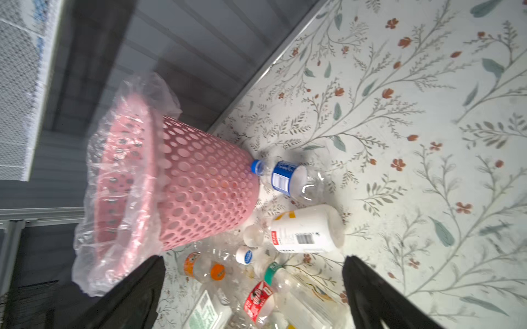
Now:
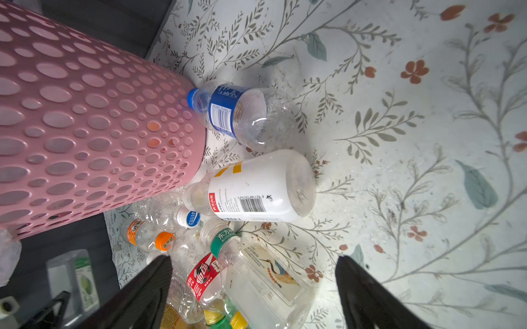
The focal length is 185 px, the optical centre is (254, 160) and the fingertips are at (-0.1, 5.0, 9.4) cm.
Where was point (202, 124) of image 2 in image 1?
[257, 183]
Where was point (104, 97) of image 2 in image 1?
[203, 166]
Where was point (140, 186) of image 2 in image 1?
[208, 227]
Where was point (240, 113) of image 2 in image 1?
[295, 180]
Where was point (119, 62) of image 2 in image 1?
[208, 143]
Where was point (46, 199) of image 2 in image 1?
[165, 232]
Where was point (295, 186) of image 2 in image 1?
[332, 228]
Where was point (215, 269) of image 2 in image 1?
[266, 293]
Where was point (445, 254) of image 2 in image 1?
[432, 277]
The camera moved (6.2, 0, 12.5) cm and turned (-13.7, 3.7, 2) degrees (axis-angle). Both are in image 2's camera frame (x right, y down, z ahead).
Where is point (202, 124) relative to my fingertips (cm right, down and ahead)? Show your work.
In image 1: (257, 183)
Lens distortion: small
Corrected for the turn = (257, 183) rotated by (13.7, -3.7, -2) degrees = (245, 139)
Shift in x = 245 − 202 = 43 px
Pixels from centre = 245 − 254 = -9 px
Depth = (focal length × move right − pixels from centre × move ahead) / shift = (185 × 6.2 − (-9) × 12.5) / 43 = (1147 − (-112.5)) / 43 = 1259.5 / 43 = 29.3 cm
Right of the camera ≈ -8.1 cm
Down from the camera ≈ -5.3 cm
Offset = (right, down, depth) − fingertips = (-8.1, -5.3, 29.3) − (-0.1, 5.0, 9.4) = (-8.0, -10.3, 19.9) cm
Would the fingertips close on that exact spot? no
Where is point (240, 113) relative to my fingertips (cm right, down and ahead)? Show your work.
In image 1: (295, 180)
Lens distortion: small
Corrected for the turn = (295, 180) rotated by (13.7, -3.7, -2) degrees = (283, 134)
Shift in x = 283 − 240 = 43 px
Pixels from centre = 283 − 254 = 29 px
Depth = (focal length × move right − pixels from centre × move ahead) / shift = (185 × 6.2 − 29 × 12.5) / 43 = (1147 − 362.5) / 43 = 784.5 / 43 = 18.2 cm
Right of the camera ≈ -1.3 cm
Down from the camera ≈ -4.4 cm
Offset = (right, down, depth) − fingertips = (-1.3, -4.4, 18.2) − (-0.1, 5.0, 9.4) = (-1.2, -9.4, 8.8) cm
Would the fingertips close on that exact spot? no
